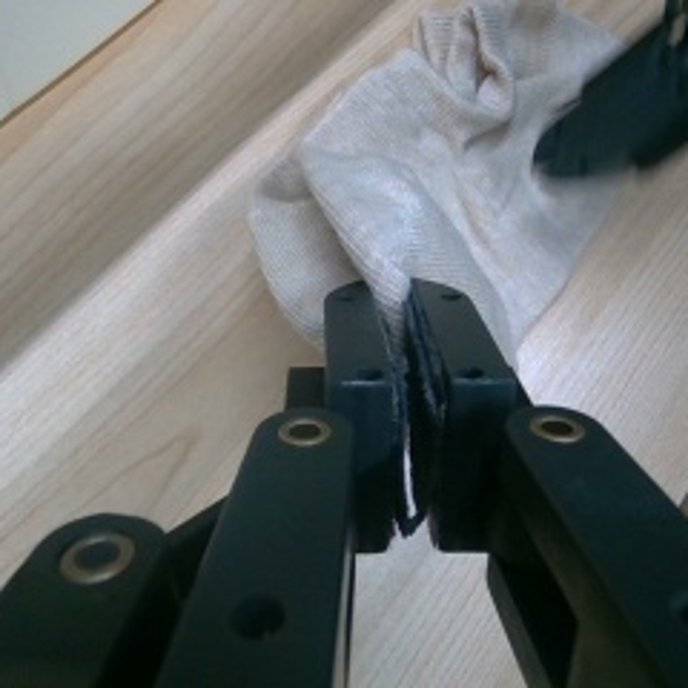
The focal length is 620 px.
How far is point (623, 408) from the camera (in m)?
0.189
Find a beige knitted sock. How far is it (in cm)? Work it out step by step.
Location: (480, 219)
Edge pixels: (335, 102), (572, 264)
Apparent size = √((572 − 335)² + (264 − 102)²) = 287 px
Real size ≈ 8.6 cm
Distance = focal length × real size / apparent size = 620 × 8.6 / 287 = 18.6 cm
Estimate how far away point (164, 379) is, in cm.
15.5
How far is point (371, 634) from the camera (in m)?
0.156
